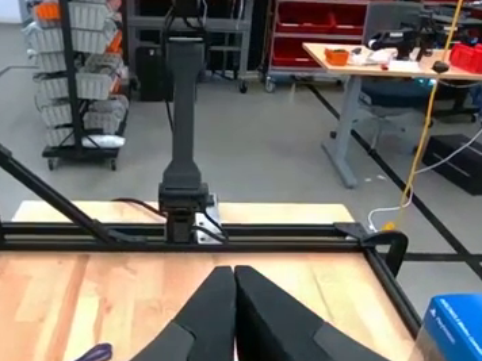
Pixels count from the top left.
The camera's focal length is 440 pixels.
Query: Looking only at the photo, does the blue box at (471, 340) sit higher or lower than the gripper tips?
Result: Lower
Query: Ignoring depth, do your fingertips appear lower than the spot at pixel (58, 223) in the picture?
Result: Yes
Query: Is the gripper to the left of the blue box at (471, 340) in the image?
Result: Yes
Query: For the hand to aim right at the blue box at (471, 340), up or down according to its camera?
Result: Down
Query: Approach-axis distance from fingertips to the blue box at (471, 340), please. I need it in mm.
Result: 268 mm
